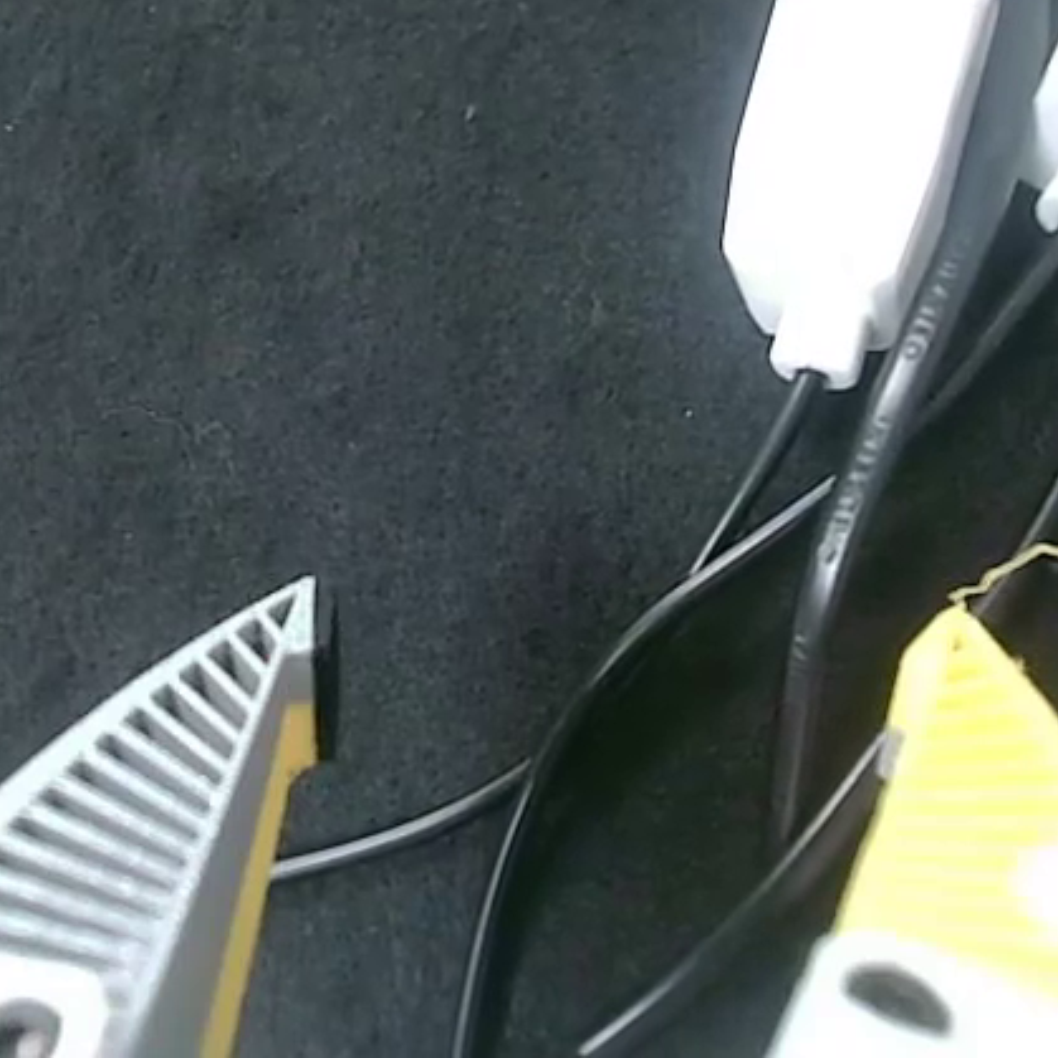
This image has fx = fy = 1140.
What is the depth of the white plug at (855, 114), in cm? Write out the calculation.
True span ≈ 2.3 cm
Edge pixels: (753, 88), (961, 142)
Span in pixels = √((961 - 753)² + (142 - 88)²) = 215 px
Depth = focal length · true span / span in pixels = 1140 · 2.3 / 215 = 12.2 cm
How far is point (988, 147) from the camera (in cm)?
12.9
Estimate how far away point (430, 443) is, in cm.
15.9
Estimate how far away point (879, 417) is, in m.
0.13
